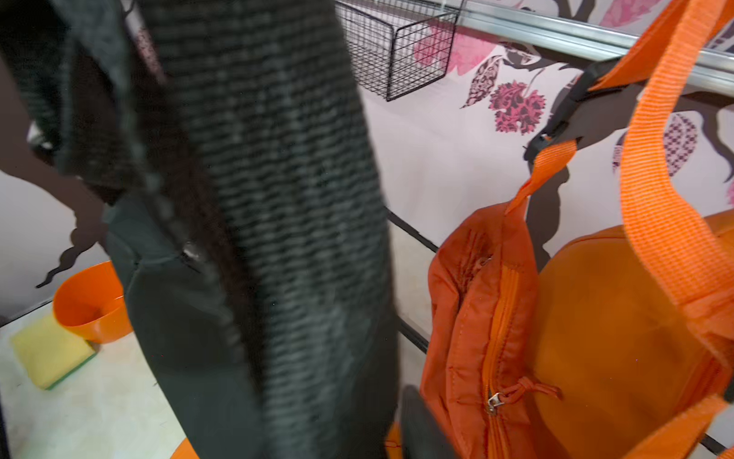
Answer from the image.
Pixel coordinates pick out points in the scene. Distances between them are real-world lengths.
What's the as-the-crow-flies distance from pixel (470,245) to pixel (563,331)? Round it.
The segment joining pixel (470,245) and pixel (563,331) has a length of 4in.
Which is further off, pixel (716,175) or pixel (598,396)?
Of the pair pixel (716,175) and pixel (598,396), the one farther out is pixel (716,175).
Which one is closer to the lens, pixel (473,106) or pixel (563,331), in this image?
In the comparison between pixel (473,106) and pixel (563,331), the closer to the camera is pixel (563,331).
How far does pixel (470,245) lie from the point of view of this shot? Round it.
In camera coordinates, pixel (470,245) has a depth of 12in.
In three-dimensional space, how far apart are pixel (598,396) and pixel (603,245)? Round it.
Pixel (598,396) and pixel (603,245) sit about 5in from each other.
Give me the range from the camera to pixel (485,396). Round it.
From the viewpoint of this photo, pixel (485,396) is 12in away.
